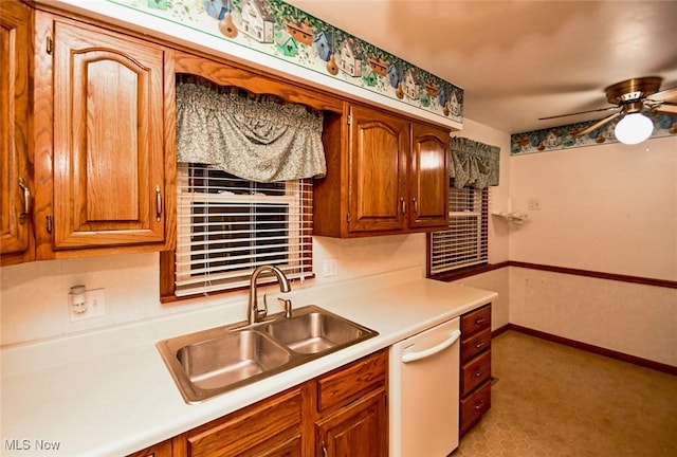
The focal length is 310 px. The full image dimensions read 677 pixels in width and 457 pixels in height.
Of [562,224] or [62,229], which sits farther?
[562,224]

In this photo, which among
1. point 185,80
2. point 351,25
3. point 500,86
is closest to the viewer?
point 185,80

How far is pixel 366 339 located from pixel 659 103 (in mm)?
2723

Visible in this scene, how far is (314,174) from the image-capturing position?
1.77 m

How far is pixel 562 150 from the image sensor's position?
3402 mm

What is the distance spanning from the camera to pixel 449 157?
7.66 feet

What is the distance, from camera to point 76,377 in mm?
1103

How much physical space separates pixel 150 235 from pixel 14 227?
0.34 meters

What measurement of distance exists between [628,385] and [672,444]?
73 centimetres

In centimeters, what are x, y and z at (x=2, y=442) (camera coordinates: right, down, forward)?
(-87, 56, 82)

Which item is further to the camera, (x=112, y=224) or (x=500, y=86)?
(x=500, y=86)

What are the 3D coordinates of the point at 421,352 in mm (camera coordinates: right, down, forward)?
(417, 623, 1578)

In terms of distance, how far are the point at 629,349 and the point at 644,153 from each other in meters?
1.86

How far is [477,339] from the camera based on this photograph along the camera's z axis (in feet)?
6.70

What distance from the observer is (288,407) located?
1.13 m

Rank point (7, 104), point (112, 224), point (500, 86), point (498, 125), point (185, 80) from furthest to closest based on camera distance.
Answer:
point (498, 125), point (500, 86), point (185, 80), point (112, 224), point (7, 104)

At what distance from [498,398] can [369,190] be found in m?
2.00

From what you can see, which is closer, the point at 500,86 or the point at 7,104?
the point at 7,104

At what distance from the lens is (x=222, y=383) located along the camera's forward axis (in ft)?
4.44

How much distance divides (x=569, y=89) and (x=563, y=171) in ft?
4.23

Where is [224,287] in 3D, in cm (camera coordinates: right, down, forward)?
(-58, 30, 161)

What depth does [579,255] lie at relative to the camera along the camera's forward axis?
10.9 ft

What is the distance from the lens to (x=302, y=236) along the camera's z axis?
1.94 metres
